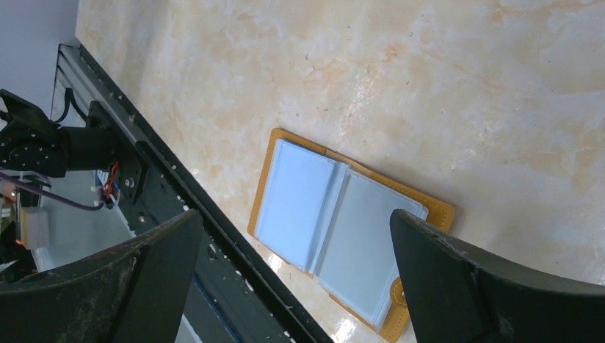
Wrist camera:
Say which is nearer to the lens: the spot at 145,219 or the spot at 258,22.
the spot at 258,22
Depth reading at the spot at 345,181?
22.3 centimetres
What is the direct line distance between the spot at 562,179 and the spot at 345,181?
12.0 centimetres
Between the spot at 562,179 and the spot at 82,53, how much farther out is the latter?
43.1 centimetres
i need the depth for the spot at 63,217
65.6 centimetres
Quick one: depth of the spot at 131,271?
8.6 centimetres
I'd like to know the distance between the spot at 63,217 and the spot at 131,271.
73.0 centimetres
